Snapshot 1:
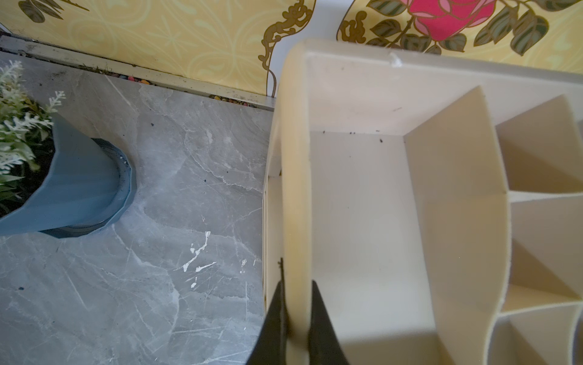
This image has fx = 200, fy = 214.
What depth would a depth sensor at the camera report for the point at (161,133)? 33.5 cm.
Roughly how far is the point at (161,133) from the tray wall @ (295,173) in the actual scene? 34.2 cm.
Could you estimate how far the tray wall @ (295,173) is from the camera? 8.0 cm.
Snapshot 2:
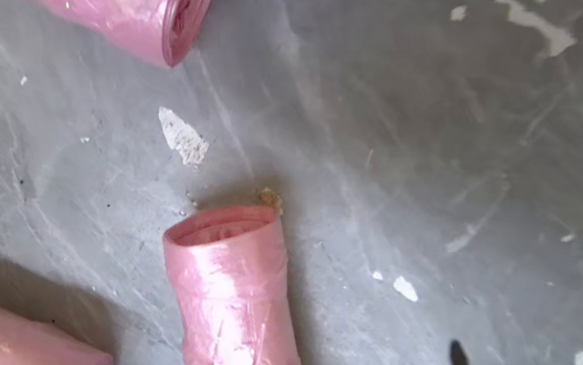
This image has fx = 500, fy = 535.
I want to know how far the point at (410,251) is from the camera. 17.5 cm.
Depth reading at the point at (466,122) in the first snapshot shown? 12.5 cm.
